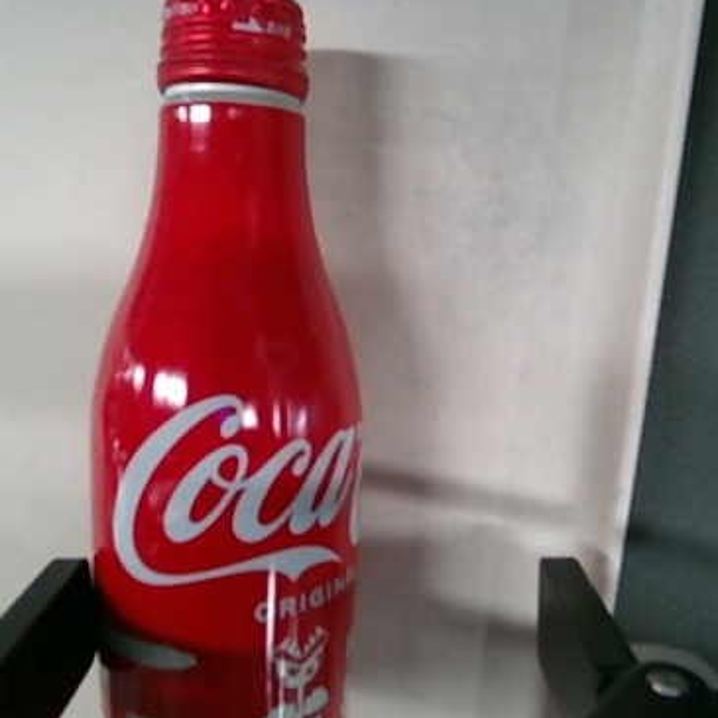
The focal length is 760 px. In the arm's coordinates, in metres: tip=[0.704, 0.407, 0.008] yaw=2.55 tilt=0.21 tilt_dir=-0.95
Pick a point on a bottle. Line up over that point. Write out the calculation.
Bottle: pixel (233, 488)
Where the gripper would land: (307, 572)
Gap right in the image ≈ -0.004 m
Gap up in the image ≈ 0.026 m
Image right, in the arm's axes = (cos(yaw), sin(yaw)) = (cos(2.55), sin(2.55)) = (-0.830, 0.558)
Image up, in the arm's axes = (-sin(yaw), cos(yaw)) = (-0.558, -0.830)
Move = gap right × image right + gap up × image up = -0.004 × (-0.830, 0.558) + 0.026 × (-0.558, -0.830) = (-0.011, -0.024) m
Target = tip + move = (0.704, 0.407) + (-0.011, -0.024) = (0.693, 0.383) m
Distance to move = √((-0.011)² + (-0.024)²) = 0.026 m
Lined up to begin with (within 0.02 m)? 0.026 ≥ 0.02, so no
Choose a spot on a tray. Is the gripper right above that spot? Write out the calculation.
Tray: pixel (543, 193)
Where the gripper would land: (307, 572)
Gap right in the image ≈ 0.049 m
Gap up in the image ≈ 0.078 m
Image right, in the arm's axes = (cos(yaw), sin(yaw)) = (cos(2.55), sin(2.55)) = (-0.830, 0.558)
Image up, in the arm's axes = (-sin(yaw), cos(yaw)) = (-0.558, -0.830)
Move = gap right × image right + gap up × image up = 0.049 × (-0.830, 0.558) + 0.078 × (-0.558, -0.830) = (-0.084, -0.037) m
Target = tip + move = (0.704, 0.407) + (-0.084, -0.037) = (0.620, 0.370) m
Distance to move = √((-0.084)² + (-0.037)²) = 0.092 m
Lined up (within 0.02 m)? 0.092 ≥ 0.02, so no
